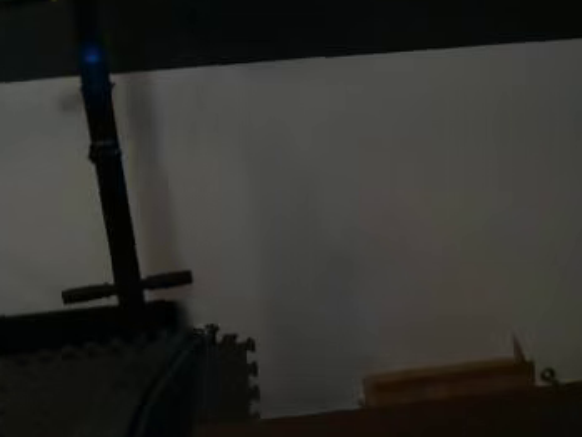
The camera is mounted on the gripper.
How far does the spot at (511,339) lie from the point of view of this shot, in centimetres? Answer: Roughly 142.8 centimetres from the viewpoint.
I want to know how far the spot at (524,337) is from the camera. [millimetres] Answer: 1428 millimetres, roughly.
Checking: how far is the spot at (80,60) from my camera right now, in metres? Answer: 1.169 metres from the camera.
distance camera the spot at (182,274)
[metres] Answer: Estimated at 1.218 metres.
